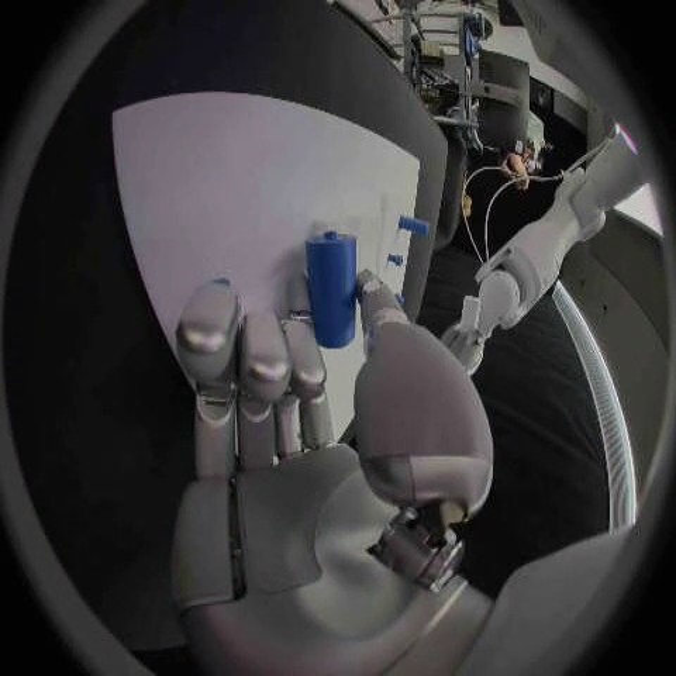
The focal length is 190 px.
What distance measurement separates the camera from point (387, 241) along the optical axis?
0.745 feet

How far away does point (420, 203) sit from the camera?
0.320 metres

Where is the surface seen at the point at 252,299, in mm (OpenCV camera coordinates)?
(-48, -19, 108)

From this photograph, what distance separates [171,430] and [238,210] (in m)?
0.111

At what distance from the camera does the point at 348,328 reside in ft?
0.444

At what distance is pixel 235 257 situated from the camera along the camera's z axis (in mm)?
90

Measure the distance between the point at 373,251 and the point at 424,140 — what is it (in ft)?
0.826

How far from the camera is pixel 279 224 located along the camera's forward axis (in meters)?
0.104

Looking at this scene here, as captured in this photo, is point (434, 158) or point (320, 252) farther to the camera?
point (434, 158)

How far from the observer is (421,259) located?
0.481 metres

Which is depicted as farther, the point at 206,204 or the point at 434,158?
the point at 434,158

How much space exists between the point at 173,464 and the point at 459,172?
1551 mm

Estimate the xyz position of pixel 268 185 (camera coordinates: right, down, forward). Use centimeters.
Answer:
(-3.5, -6.8, 8.9)

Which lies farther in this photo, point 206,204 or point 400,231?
point 400,231

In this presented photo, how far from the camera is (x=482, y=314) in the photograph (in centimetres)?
28.8

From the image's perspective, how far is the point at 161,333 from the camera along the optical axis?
7.1 cm

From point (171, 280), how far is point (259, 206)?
0.055 m

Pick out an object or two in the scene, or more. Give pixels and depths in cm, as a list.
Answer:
- blue cylinder (333, 289): 12.0 cm
- board (211, 183): 6.6 cm
